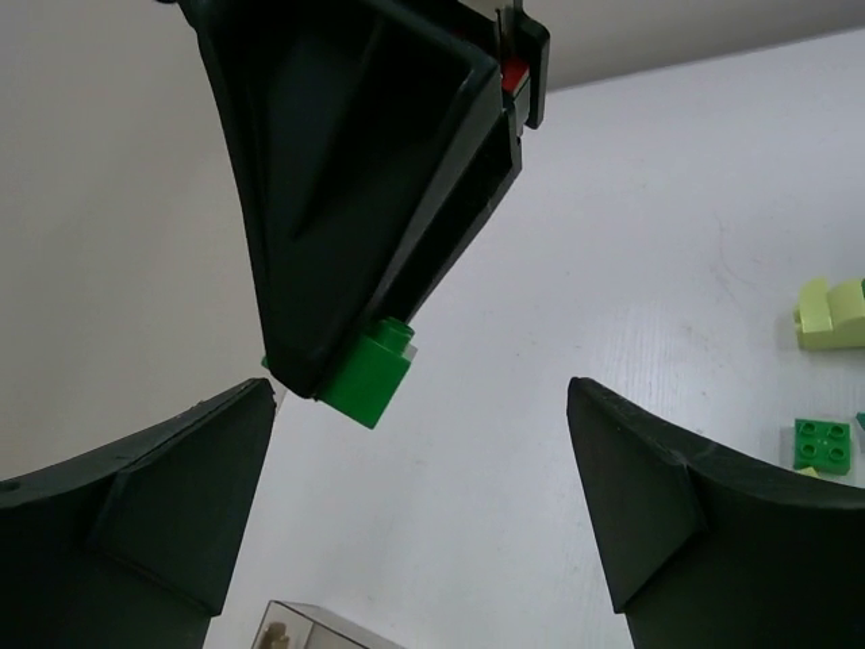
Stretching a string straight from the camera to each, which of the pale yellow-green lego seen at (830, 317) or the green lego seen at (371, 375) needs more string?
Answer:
the pale yellow-green lego
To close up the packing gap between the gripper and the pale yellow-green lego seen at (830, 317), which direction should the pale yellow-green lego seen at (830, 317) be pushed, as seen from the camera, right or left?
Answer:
left
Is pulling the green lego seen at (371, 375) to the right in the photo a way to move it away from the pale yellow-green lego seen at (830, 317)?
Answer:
no
